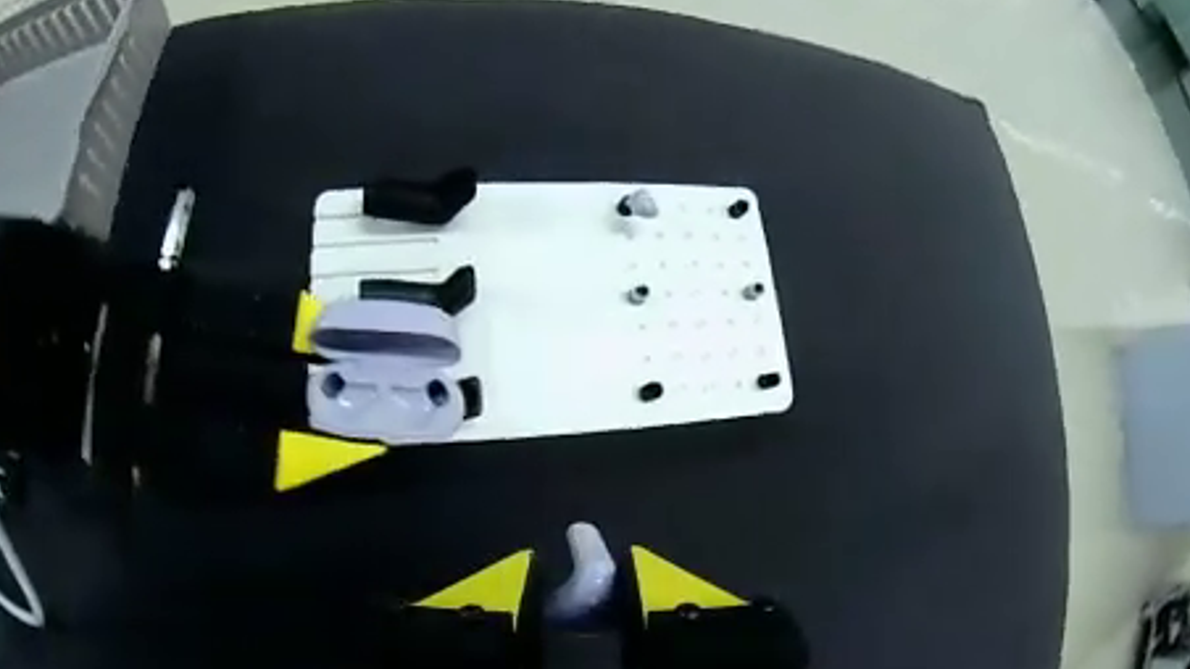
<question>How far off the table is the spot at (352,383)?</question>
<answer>approximately 5.8 in</answer>
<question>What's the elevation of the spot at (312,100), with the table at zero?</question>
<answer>approximately 0.0 in</answer>
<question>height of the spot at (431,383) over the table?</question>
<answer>approximately 5.7 in</answer>
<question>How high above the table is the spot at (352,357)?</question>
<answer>approximately 5.8 in</answer>
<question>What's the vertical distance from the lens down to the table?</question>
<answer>approximately 12.5 in</answer>
